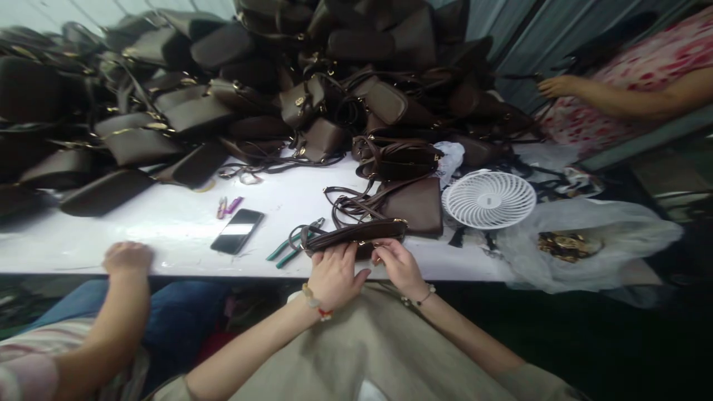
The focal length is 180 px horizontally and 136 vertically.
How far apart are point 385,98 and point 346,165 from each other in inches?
10.92

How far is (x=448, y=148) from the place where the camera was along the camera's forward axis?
53.5cm

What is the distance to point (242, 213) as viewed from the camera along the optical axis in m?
0.530

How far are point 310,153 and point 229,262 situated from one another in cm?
50.4

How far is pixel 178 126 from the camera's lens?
22.39 inches

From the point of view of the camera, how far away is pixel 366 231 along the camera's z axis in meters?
0.335

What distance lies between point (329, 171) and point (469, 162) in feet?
1.461

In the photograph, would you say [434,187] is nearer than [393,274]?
No

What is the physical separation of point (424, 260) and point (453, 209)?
183mm

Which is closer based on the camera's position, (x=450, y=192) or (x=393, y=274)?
(x=393, y=274)

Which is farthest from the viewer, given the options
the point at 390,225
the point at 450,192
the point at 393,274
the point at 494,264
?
the point at 494,264

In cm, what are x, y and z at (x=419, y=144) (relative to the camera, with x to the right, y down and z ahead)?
(17.0, -18.1, 42.6)

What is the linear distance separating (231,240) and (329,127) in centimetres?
52.9

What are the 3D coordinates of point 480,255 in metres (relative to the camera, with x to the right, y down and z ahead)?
(0.332, 0.182, 0.444)

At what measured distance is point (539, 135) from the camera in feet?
2.169

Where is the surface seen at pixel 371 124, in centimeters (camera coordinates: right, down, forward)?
(7.0, -31.1, 54.2)

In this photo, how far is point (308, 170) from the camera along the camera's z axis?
0.624 m

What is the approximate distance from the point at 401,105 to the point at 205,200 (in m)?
0.685

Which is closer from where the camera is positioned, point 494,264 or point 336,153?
point 494,264

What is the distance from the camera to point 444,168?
53.9 centimetres

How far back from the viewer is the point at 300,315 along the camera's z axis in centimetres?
26.1

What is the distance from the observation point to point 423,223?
0.423m

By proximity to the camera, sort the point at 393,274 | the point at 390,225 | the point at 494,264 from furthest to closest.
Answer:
the point at 494,264, the point at 390,225, the point at 393,274
